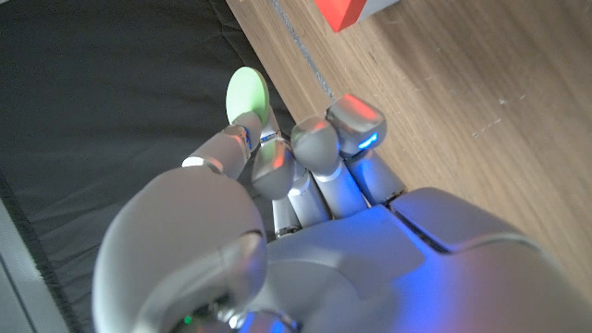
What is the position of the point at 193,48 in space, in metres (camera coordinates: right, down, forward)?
(-0.327, -0.379, 0.689)

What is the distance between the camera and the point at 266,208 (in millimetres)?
674

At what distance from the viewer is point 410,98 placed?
24.3 centimetres

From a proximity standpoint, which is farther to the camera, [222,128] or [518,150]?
[222,128]

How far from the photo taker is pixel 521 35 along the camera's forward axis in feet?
0.465

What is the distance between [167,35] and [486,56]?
839mm

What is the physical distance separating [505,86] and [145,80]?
2.766 ft

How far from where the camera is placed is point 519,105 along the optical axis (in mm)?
160

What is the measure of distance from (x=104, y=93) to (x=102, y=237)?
1.349 ft

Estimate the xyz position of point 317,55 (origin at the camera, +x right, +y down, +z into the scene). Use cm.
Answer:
(4.7, -19.0, 36.5)

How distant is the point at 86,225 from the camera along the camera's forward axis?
62.1 cm

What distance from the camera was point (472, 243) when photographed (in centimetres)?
5.6

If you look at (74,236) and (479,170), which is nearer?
(479,170)

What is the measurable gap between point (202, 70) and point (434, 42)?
68.4 centimetres

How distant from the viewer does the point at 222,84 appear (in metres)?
0.687

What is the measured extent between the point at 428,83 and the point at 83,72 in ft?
3.070

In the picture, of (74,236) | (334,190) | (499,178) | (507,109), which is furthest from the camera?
(74,236)

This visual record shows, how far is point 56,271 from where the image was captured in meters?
0.606

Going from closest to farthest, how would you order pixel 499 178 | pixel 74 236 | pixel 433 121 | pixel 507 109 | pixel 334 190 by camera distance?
pixel 334 190, pixel 507 109, pixel 499 178, pixel 433 121, pixel 74 236

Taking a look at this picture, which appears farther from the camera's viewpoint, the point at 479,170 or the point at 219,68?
the point at 219,68

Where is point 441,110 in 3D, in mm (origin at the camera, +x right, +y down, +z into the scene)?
(158, -59, 216)

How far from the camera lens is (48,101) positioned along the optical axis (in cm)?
63.5

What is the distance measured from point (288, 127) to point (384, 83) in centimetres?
44.6
